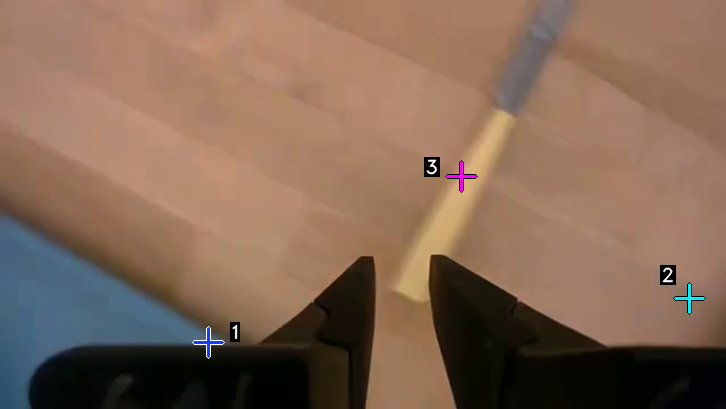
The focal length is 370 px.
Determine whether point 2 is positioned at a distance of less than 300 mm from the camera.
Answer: yes
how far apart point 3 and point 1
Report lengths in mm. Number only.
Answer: 169
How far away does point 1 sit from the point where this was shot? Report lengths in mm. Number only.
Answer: 204
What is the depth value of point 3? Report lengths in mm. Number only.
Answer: 205
